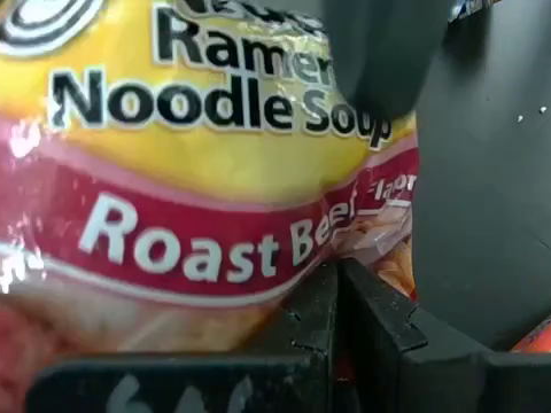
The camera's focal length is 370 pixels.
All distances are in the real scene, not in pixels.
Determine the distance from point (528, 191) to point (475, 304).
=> 59 millimetres
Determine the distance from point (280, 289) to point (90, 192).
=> 42 millimetres
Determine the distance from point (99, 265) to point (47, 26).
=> 42 millimetres
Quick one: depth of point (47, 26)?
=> 67 millimetres
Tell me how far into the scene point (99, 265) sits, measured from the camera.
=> 68 millimetres
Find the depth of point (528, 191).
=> 140 millimetres
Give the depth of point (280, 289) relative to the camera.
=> 82 millimetres
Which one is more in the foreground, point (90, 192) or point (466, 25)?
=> point (90, 192)
